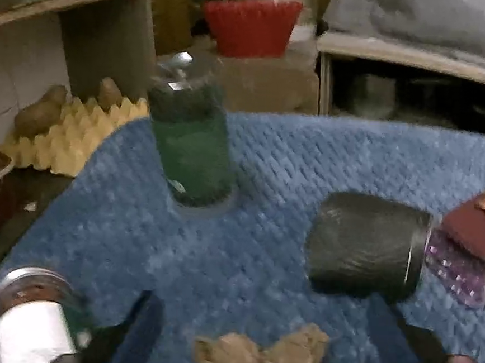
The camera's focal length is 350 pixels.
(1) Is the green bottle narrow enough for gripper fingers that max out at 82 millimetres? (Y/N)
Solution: Y
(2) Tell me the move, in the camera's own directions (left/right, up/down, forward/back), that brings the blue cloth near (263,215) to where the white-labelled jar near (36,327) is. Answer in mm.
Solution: left 111 millimetres, down 53 millimetres, back 149 millimetres
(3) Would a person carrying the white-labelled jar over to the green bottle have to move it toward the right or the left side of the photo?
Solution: right
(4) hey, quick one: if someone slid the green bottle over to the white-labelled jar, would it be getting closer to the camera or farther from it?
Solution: closer
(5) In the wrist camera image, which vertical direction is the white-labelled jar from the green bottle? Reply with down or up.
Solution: down
